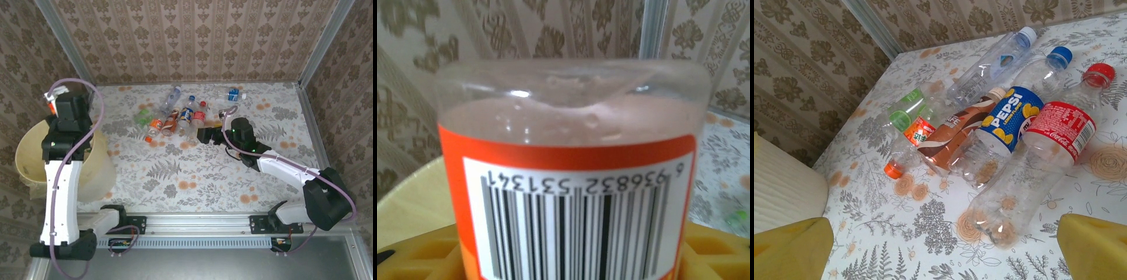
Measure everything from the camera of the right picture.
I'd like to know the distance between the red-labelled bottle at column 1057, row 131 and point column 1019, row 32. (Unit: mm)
239 millimetres
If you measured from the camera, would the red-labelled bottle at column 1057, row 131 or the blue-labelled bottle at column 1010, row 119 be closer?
the red-labelled bottle
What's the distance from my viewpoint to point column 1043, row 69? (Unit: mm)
338 millimetres
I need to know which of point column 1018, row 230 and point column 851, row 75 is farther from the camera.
point column 851, row 75
